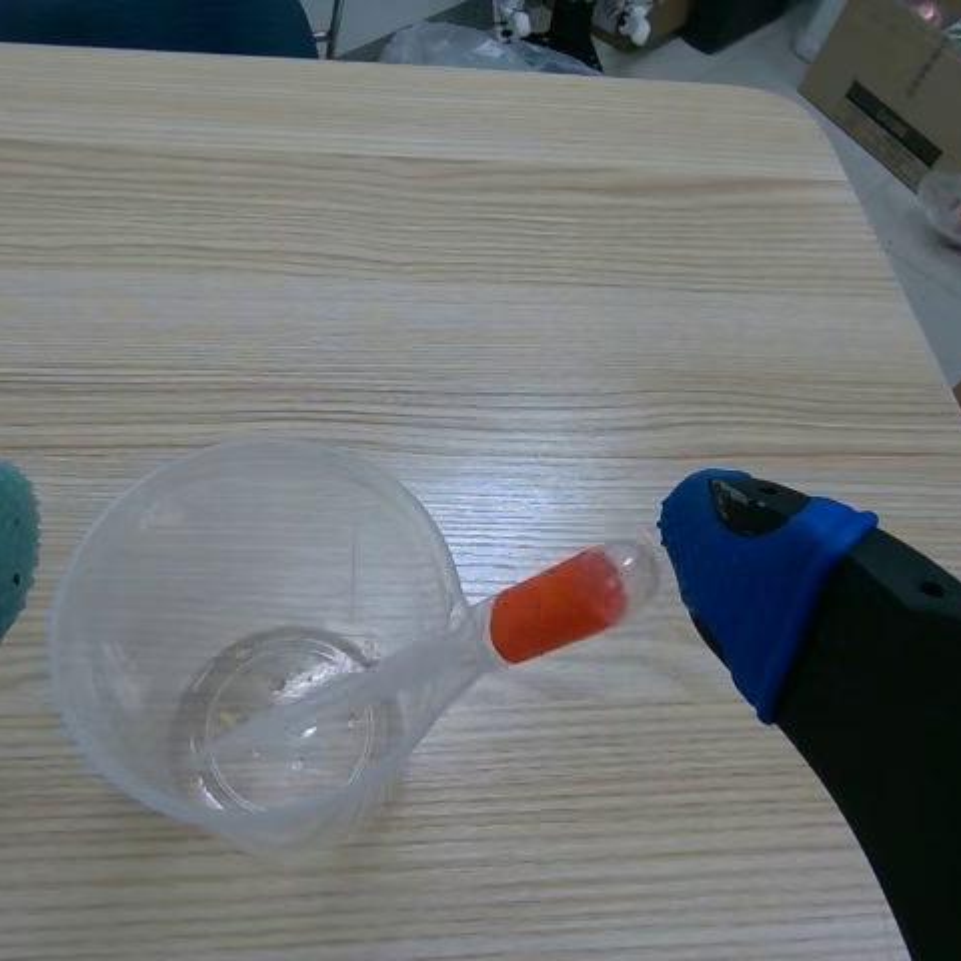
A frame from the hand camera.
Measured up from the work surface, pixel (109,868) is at 0 mm.
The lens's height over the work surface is 235 mm.
